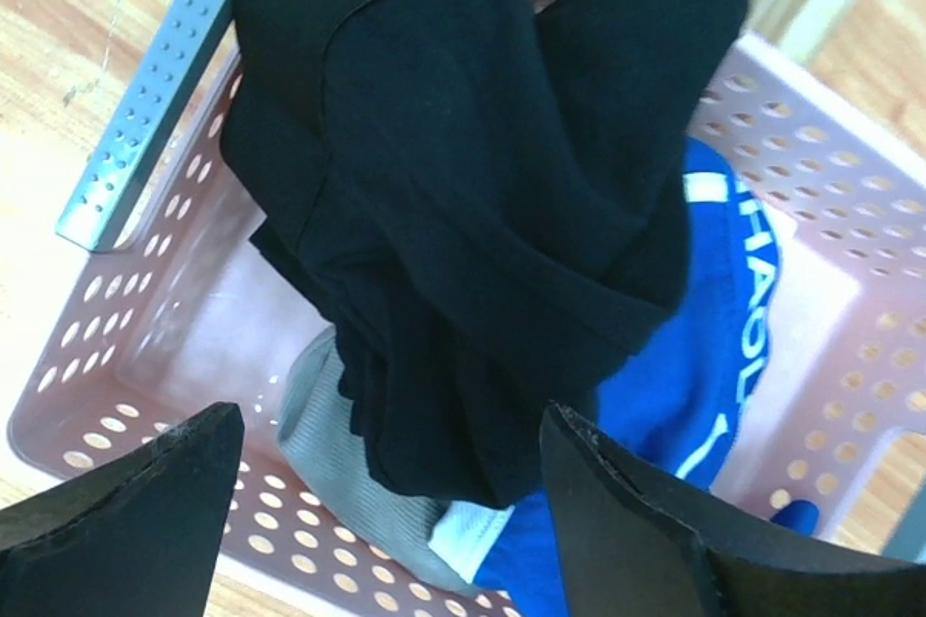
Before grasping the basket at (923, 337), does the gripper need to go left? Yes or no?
No

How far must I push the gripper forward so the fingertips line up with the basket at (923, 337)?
Close to 3.4 inches.

